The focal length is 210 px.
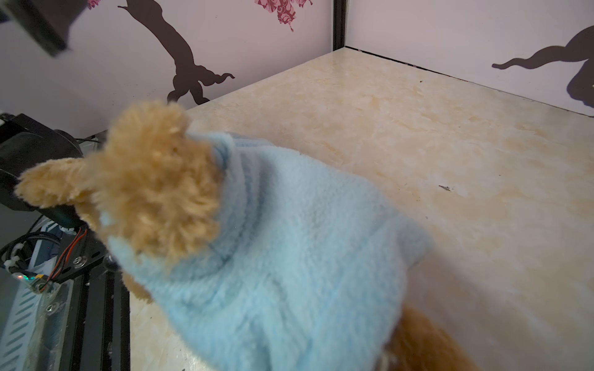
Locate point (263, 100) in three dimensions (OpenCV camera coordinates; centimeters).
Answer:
(-6.3, -18.1, 53.2)

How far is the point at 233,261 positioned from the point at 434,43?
67.9 cm

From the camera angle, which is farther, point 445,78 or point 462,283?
point 445,78

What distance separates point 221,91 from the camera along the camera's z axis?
0.65m

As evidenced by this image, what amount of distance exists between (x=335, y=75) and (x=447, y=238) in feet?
1.54

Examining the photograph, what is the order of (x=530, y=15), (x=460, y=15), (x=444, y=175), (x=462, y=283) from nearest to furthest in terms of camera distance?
(x=462, y=283) → (x=444, y=175) → (x=530, y=15) → (x=460, y=15)

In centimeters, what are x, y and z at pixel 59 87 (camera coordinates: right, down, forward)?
(-51.6, -18.6, 46.8)

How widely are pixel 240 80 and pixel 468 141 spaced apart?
1.954 feet

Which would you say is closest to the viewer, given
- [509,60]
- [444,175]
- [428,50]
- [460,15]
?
[444,175]

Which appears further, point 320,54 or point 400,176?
point 320,54

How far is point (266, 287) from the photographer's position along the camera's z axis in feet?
0.17

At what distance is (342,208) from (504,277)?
0.847ft

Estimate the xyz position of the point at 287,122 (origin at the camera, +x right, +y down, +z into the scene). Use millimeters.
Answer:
(-1, -108, 450)

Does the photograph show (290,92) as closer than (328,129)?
No

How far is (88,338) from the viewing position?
0.735 ft

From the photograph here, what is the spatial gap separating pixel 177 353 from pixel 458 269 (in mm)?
298

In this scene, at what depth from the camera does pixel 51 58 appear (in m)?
0.44

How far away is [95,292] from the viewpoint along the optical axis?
0.26m

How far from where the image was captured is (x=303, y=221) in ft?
0.20

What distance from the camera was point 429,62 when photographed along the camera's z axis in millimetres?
542

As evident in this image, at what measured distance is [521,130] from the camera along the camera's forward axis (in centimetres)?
33.7

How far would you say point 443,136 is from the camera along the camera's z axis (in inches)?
13.98

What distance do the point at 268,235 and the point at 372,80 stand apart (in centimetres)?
56.8
